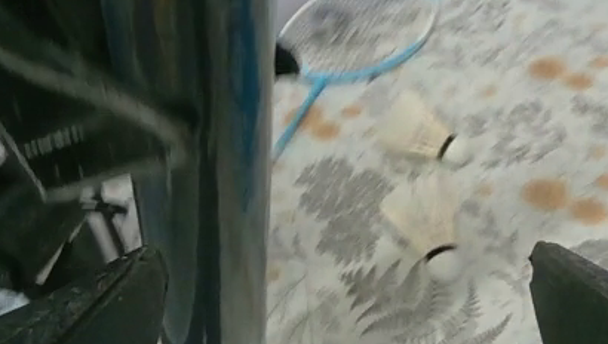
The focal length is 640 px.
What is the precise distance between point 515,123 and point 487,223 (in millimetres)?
128

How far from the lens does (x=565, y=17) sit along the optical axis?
71.5 cm

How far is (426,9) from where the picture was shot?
2.612ft

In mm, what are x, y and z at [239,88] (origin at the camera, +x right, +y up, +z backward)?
(-24, 32, -246)

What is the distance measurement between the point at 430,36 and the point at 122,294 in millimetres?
686

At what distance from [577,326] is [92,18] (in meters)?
0.258

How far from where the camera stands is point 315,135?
0.680 m

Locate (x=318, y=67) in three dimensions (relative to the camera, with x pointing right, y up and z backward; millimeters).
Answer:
(18, 125, -770)

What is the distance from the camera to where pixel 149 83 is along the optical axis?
24.2 cm

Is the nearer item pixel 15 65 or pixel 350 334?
pixel 15 65

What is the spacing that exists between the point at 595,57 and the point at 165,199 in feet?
1.767

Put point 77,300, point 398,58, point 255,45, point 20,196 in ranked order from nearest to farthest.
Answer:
point 77,300 → point 255,45 → point 20,196 → point 398,58

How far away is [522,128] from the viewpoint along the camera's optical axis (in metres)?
0.606

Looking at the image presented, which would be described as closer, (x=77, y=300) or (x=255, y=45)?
(x=77, y=300)

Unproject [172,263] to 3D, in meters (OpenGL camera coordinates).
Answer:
(-0.062, -0.043, -0.309)

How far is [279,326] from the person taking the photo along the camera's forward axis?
0.517 meters

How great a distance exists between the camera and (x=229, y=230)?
29.3 centimetres

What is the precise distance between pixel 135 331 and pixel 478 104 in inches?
22.36

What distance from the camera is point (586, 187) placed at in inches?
20.98

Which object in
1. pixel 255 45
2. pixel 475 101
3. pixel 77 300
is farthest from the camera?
pixel 475 101

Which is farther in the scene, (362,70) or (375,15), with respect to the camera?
(375,15)

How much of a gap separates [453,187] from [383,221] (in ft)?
0.235

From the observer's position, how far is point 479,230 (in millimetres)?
531
